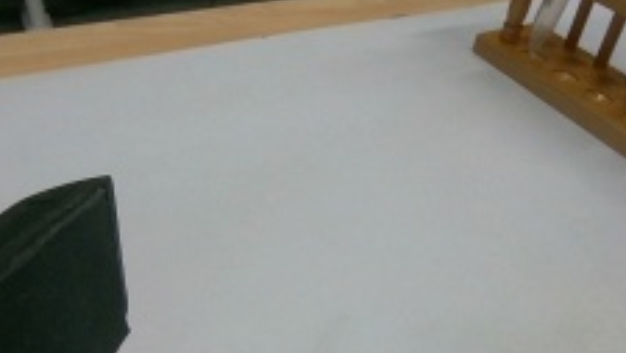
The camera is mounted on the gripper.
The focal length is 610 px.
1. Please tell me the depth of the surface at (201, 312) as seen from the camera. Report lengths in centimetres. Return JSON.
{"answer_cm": 25.2}
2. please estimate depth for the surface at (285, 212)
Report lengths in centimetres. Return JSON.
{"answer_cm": 30.3}
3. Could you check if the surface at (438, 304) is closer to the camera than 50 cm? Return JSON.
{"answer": true}
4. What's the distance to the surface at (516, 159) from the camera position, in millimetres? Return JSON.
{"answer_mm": 353}
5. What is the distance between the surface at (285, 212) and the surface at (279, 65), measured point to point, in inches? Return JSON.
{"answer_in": 5.8}
